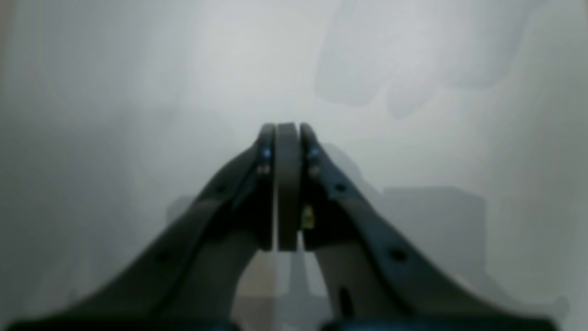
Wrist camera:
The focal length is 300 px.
**Question:** Next, the distance between the surface at x=177, y=5 and the surface at x=115, y=86. Measure in cm. Digits only.
**Answer:** 5.2

**Question:** The surface at x=190, y=217 is how far from the camera? Measure in cm. Digits only.
**Answer:** 7.3

**Question:** Distance, the surface at x=31, y=73 to the surface at x=293, y=309? Measure in cm. Digits only.
**Answer:** 18.6

**Question:** Distance of the surface at x=31, y=73 from the lens? Measure in cm. Digits only.
**Answer:** 15.1

**Question:** What is the distance between the camera and the surface at x=177, y=5? Measure in cm. Digits only.
**Answer:** 14.0

**Question:** In this picture, how far from the camera is the surface at x=58, y=231? Measure in cm. Digits only.
**Answer:** 16.0

